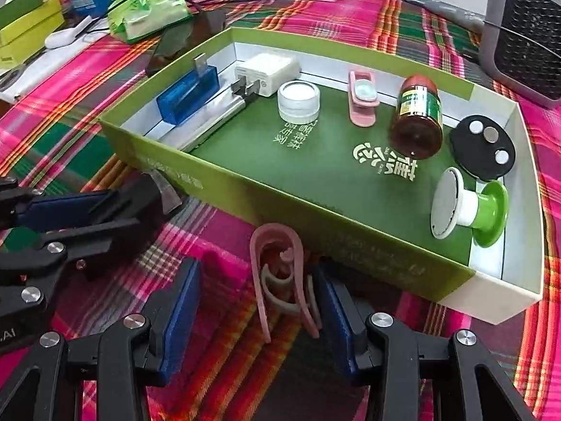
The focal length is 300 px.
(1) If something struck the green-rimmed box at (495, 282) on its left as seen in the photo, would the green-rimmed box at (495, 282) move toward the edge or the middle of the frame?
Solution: the edge
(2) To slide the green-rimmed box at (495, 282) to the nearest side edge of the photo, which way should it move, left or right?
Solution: right
